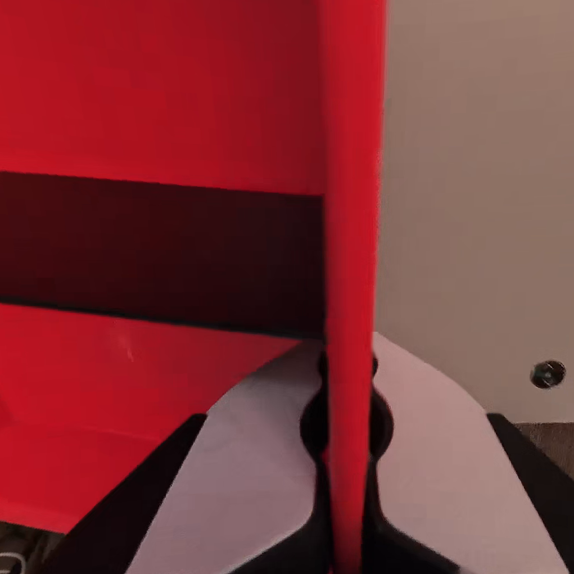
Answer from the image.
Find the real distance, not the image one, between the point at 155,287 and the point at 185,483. 4.5 cm
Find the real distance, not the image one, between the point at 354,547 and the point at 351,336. 4.4 cm
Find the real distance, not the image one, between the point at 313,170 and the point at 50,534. 60.2 cm
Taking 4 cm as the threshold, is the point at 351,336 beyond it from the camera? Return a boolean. True
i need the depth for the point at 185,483 7.8 cm
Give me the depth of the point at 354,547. 7.8 cm
